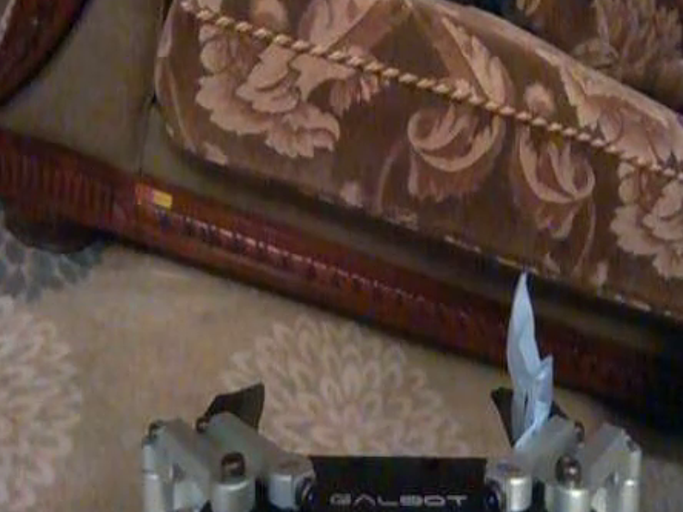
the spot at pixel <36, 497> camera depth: 61.0 centimetres
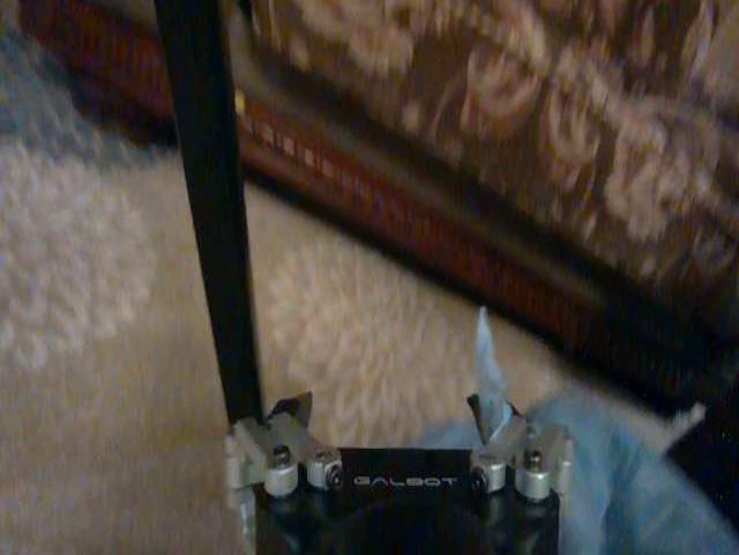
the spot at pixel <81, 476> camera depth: 35.4 centimetres
